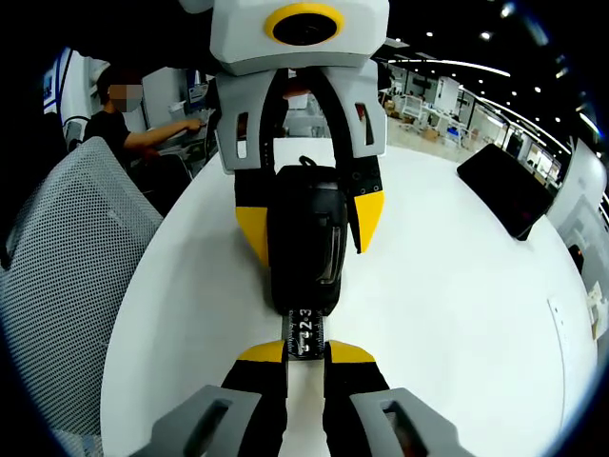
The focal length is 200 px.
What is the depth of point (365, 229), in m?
0.13
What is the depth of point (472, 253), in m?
0.19
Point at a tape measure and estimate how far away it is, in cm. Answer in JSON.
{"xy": [305, 323], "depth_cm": 12.8}
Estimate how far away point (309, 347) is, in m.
0.12
